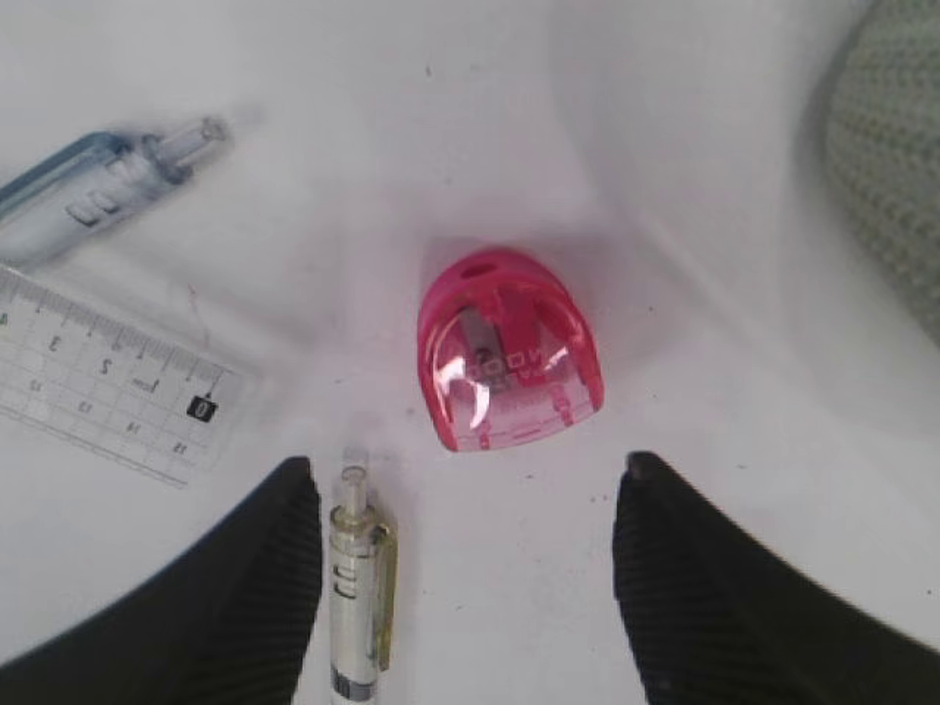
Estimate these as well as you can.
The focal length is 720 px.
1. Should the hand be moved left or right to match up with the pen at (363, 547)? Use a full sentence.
The side of the gripper that the pen at (363, 547) is on is the left.
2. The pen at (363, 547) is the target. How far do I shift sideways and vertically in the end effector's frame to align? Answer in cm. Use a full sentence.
To center the pen at (363, 547) on the tool axis, the gripper moves 2.3 cm left and 4.3 cm down.
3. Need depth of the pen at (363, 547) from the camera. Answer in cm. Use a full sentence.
Looking through the camera, the pen at (363, 547) is about 16.7 cm away.
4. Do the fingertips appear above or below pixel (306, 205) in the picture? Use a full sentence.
The fingertips appear below pixel (306, 205) in the picture.
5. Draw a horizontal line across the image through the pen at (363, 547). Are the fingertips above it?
Yes.
